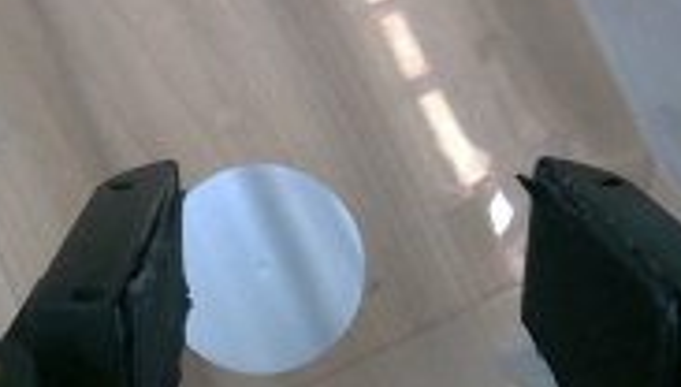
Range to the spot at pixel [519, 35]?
It's roughly 23.0 centimetres from the lens.
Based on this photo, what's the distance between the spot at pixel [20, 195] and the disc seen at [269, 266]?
approx 8.5 centimetres
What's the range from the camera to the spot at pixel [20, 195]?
Its depth is about 20.3 centimetres.
